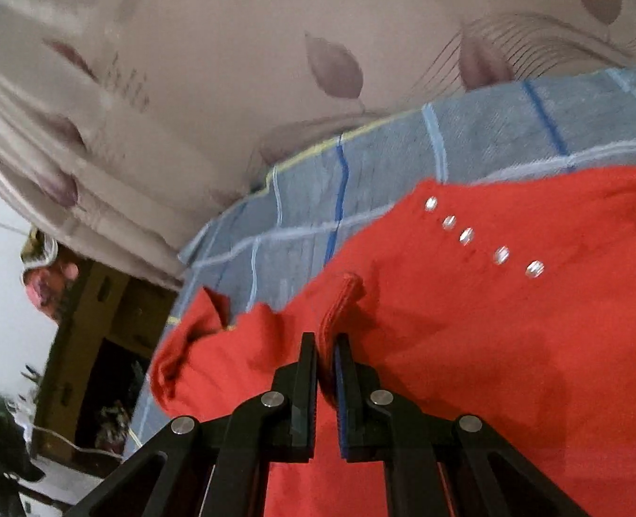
- Estimate depth: the point at (x=284, y=503). (in inches)
- 5.4 inches
- Estimate depth: the dark wooden cabinet near (x=103, y=352). (in inches)
- 30.8 inches
- Estimate depth: the point at (x=392, y=79). (in inches)
- 9.9 inches
